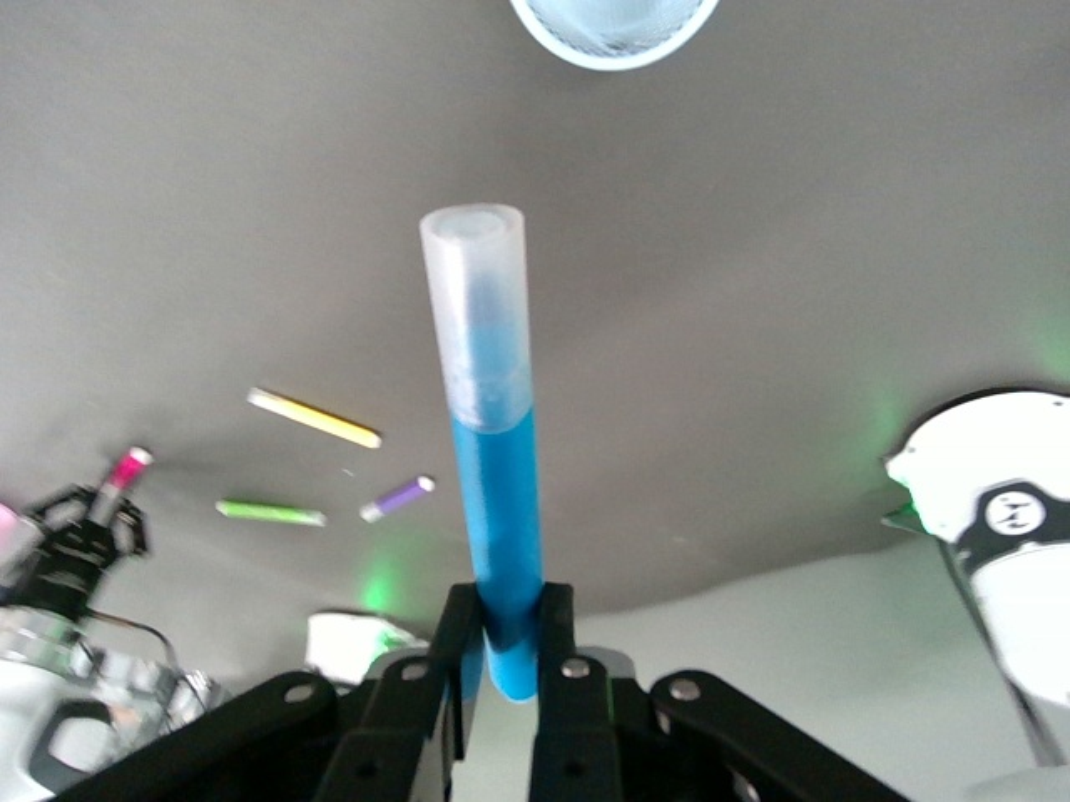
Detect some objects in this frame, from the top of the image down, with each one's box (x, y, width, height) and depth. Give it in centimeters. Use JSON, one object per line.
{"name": "yellow marker", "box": [247, 388, 136, 60], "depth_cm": 66.3}
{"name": "purple marker", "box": [359, 475, 76, 48], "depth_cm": 76.9}
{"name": "green marker", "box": [216, 500, 110, 26], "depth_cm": 84.7}

